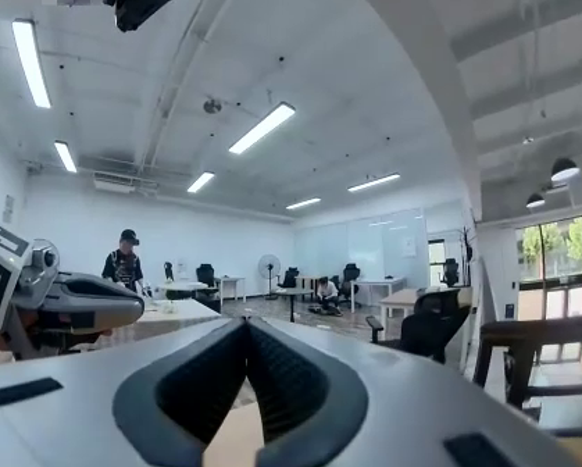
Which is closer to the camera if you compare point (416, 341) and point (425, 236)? point (416, 341)
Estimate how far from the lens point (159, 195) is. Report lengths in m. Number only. 4.74
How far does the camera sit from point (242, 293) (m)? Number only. 6.68
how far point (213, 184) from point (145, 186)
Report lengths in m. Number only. 2.01
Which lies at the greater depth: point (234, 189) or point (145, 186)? point (234, 189)
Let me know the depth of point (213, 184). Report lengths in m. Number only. 5.83
